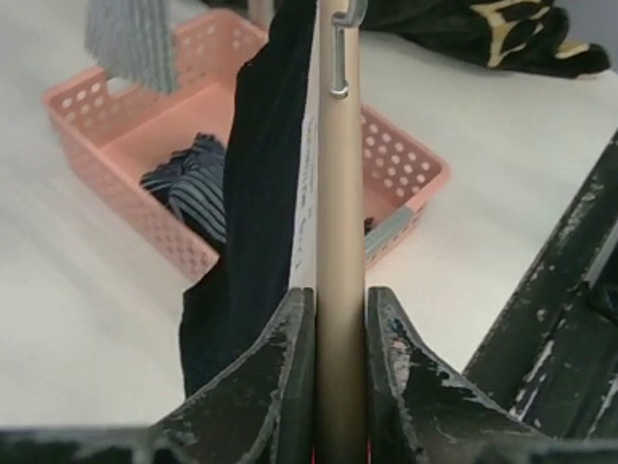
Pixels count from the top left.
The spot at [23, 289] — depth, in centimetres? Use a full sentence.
From the viewpoint of this photo, the spot at [23, 289] is 57.0 centimetres away.
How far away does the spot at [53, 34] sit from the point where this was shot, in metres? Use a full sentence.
In this image, the depth of the spot at [53, 34] is roughly 0.763 metres.
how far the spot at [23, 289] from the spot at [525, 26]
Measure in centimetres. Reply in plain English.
Straight-line distance, the spot at [23, 289] to the spot at [525, 26]: 56.8 centimetres.
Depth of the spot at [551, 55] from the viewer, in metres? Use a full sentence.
The spot at [551, 55] sits 0.785 metres from the camera.
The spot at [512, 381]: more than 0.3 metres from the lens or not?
Yes.
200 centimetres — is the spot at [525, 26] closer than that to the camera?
Yes.
